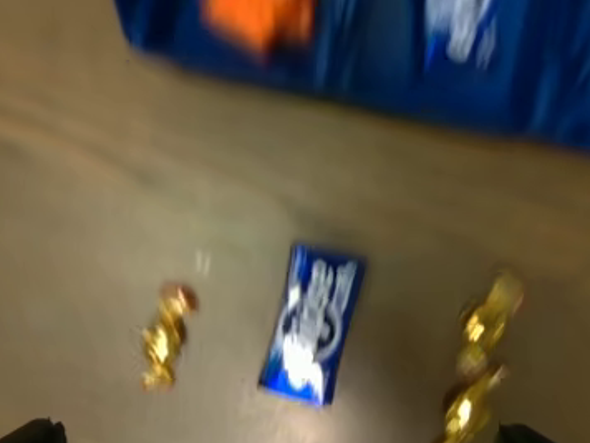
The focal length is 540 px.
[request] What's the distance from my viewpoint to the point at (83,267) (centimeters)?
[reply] It's roughly 29.3cm from the lens.
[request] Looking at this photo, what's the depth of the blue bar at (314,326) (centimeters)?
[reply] Around 26.1cm.
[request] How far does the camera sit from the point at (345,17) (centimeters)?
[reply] Estimated at 24.6cm.
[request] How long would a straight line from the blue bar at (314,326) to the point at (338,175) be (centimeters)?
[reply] That's roughly 8.2cm.
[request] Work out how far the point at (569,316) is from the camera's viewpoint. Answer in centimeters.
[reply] Estimated at 28.2cm.
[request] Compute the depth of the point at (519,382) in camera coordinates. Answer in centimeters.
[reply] The point at (519,382) sits about 28.0cm away.
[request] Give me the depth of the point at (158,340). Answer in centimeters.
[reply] Roughly 28.3cm from the viewpoint.
